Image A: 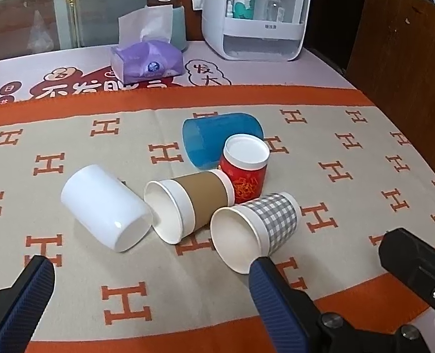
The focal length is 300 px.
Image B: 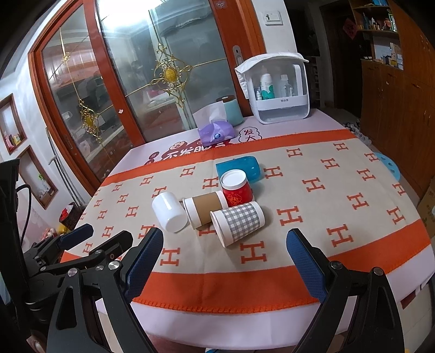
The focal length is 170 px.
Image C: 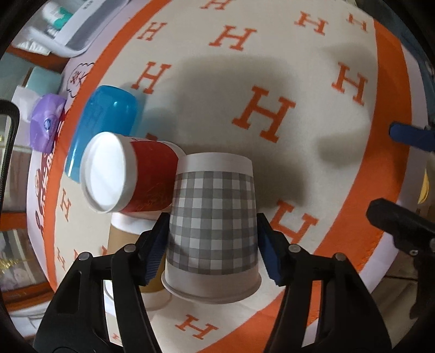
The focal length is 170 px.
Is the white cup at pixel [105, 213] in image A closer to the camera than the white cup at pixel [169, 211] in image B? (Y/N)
Y
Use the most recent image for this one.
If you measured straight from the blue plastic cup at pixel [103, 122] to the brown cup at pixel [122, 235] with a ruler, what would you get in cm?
around 10.8 centimetres
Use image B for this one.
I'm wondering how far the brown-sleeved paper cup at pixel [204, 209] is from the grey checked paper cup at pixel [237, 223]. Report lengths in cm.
around 8.0 centimetres
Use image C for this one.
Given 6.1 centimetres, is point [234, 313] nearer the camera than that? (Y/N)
N
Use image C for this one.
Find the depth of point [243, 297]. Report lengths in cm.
around 7.6 centimetres
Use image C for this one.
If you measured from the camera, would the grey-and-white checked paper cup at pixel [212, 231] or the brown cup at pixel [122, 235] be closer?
the grey-and-white checked paper cup
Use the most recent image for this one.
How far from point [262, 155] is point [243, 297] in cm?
around 11.1 centimetres
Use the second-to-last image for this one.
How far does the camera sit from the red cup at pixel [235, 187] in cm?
around 32.3 centimetres
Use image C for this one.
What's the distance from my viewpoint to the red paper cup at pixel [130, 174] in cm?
around 8.8 centimetres
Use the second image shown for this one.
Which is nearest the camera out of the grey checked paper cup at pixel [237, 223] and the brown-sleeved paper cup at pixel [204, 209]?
the grey checked paper cup
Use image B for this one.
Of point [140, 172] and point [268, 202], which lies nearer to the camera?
point [268, 202]
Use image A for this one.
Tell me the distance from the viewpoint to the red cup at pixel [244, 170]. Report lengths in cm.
around 33.6 centimetres
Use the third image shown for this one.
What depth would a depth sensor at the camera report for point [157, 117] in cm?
around 17.0 centimetres
